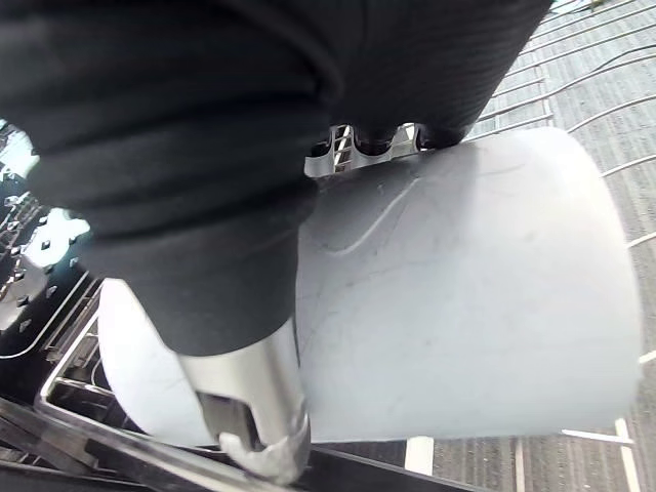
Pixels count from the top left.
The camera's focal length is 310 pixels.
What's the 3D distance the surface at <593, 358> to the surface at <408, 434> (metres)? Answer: 0.048 m
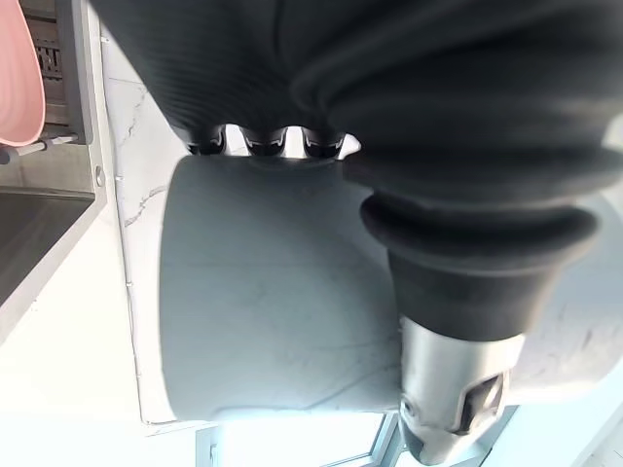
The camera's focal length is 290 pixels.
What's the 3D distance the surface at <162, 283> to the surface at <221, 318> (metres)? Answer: 0.020 m
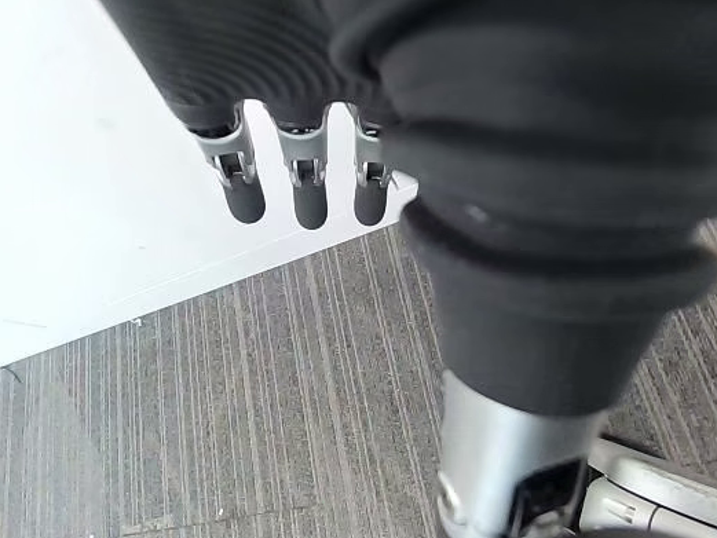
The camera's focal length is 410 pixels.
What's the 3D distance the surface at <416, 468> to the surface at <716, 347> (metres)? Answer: 0.397 m
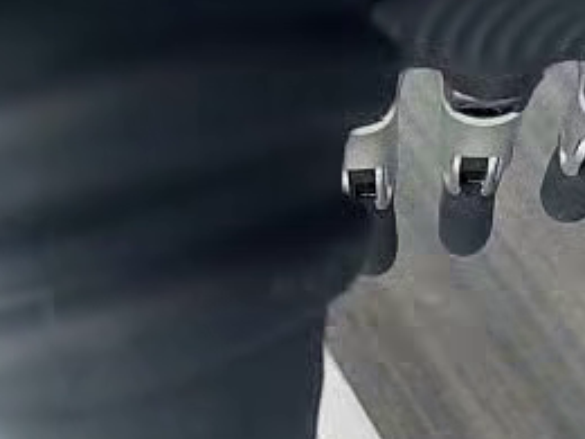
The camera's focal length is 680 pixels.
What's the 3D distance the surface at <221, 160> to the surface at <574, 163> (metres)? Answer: 0.131 m
